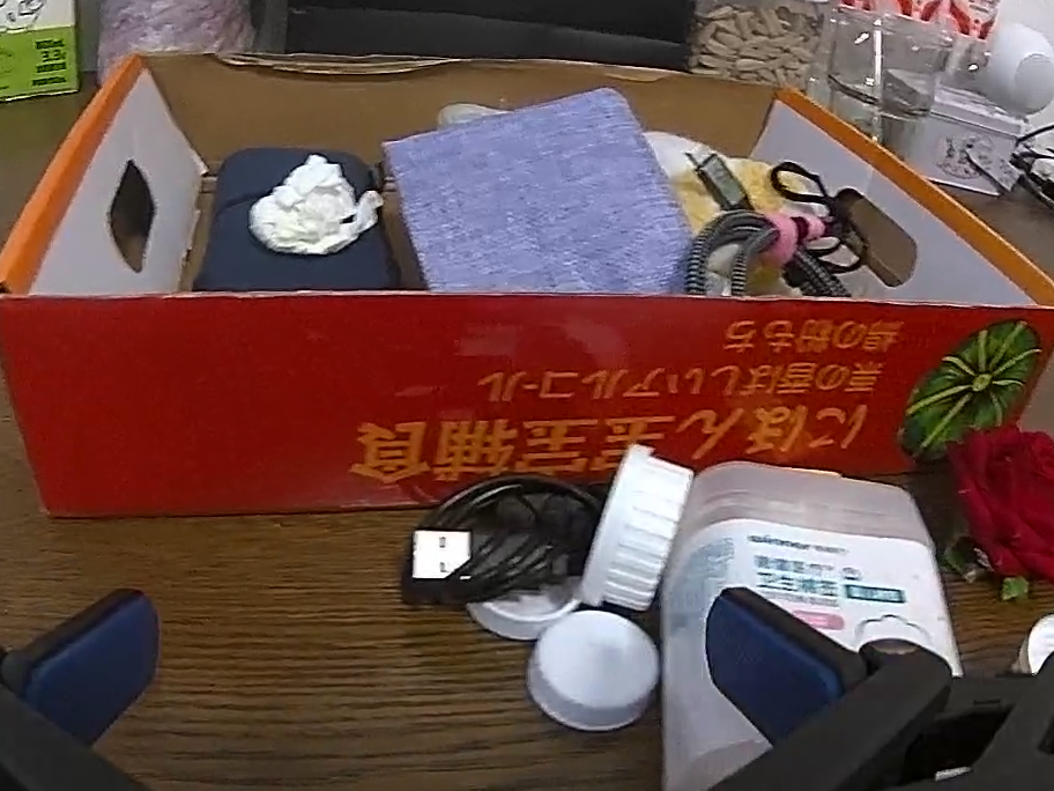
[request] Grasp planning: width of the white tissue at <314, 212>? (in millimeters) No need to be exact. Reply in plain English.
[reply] I'd put it at 35 mm.
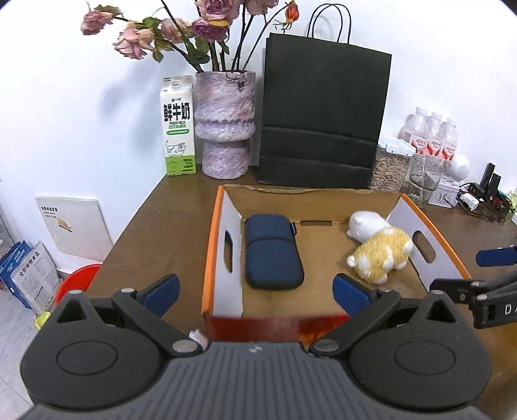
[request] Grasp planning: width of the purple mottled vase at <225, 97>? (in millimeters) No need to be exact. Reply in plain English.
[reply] I'd put it at 128 mm.
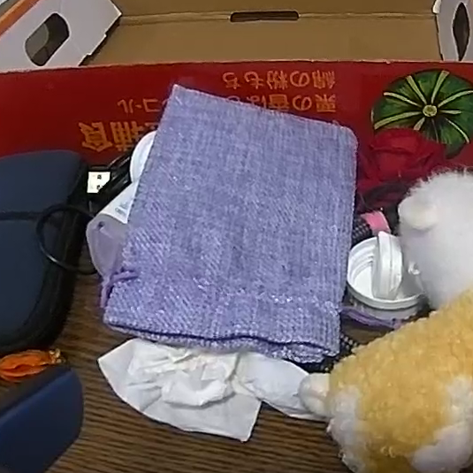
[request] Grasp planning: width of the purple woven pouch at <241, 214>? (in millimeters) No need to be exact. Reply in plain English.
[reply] I'd put it at 93 mm.
